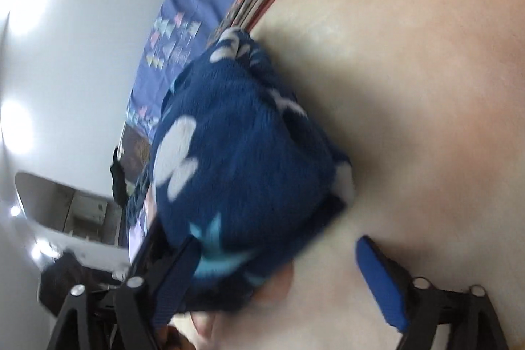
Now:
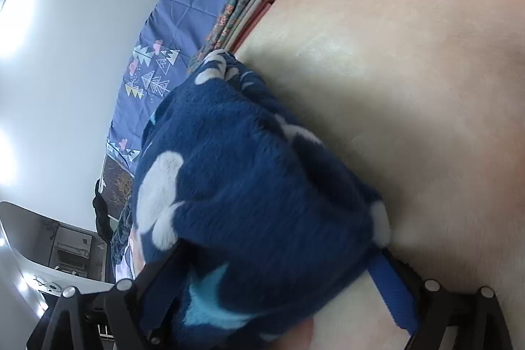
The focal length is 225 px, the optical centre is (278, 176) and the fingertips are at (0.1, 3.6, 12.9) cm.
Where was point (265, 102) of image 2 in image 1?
[266, 78]
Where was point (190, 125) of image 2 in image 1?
[204, 96]
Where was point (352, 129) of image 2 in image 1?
[335, 102]
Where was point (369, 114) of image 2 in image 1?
[350, 89]
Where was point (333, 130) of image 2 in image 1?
[320, 102]
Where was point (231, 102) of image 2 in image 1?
[238, 78]
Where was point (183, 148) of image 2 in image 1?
[197, 114]
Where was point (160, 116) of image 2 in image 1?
[179, 85]
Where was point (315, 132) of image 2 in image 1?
[302, 105]
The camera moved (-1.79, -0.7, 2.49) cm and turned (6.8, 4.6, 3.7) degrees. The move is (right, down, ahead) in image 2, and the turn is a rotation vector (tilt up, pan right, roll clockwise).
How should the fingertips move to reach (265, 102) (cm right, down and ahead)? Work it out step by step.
Match in image 1: (266, 78)
Lens distortion: small
Corrected for the turn = (266, 78) rotated by (-6.8, -4.6, -3.7) degrees = (243, 109)
Shift in x = 243 - 265 = -22 px
Pixels from centre = 243 - 278 = -35 px
Depth = (focal length · move right - pixels from centre · move ahead) / shift = (225 · (-1.79) - (-35) · 2.49) / (-22) = (-402.75 - (-87.15)) / (-22) = -315.6 / (-22) = 14.3 cm
Right of the camera ≈ -0.9 cm
Down from the camera ≈ -5.0 cm
From the fingertips = (right, down, depth) - fingertips = (-0.9, -5.0, 14.3) - (0.1, 3.6, 12.9) = (-1.0, -8.6, 1.4) cm
Is that point where the fingertips would close? no
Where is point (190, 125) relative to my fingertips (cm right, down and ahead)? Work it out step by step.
Match in image 1: (204, 96)
Lens distortion: too large to triangulate
Estimated depth ≈ 12.1 cm
Right of the camera ≈ -5.1 cm
Down from the camera ≈ -2.9 cm
From the fingertips = (right, down, depth) - fingertips = (-5.1, -2.9, 12.1) - (0.1, 3.6, 12.9) = (-5.2, -6.5, -0.8) cm
Is that point where the fingertips would close? no
